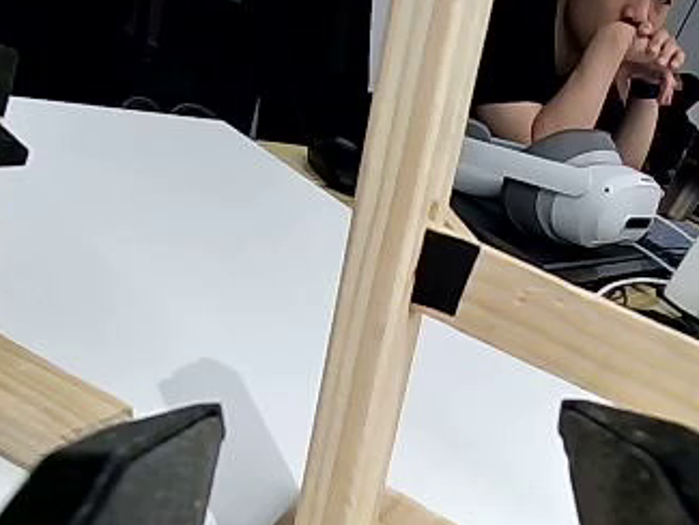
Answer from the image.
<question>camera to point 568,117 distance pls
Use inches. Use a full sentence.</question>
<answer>Measured from the camera, point 568,117 is 42.0 inches away.</answer>
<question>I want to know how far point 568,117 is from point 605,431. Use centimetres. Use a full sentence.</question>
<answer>Taking depth into account, point 568,117 and point 605,431 are 106.2 centimetres apart.</answer>
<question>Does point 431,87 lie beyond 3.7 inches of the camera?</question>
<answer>Yes.</answer>
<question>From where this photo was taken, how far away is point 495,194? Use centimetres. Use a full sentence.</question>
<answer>In camera coordinates, point 495,194 has a depth of 70.4 centimetres.</answer>
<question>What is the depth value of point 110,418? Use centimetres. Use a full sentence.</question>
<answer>The z-distance from the camera to point 110,418 is 24.4 centimetres.</answer>
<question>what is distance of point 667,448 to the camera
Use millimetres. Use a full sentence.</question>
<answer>The estimated depth of point 667,448 from the camera is 70 millimetres.</answer>
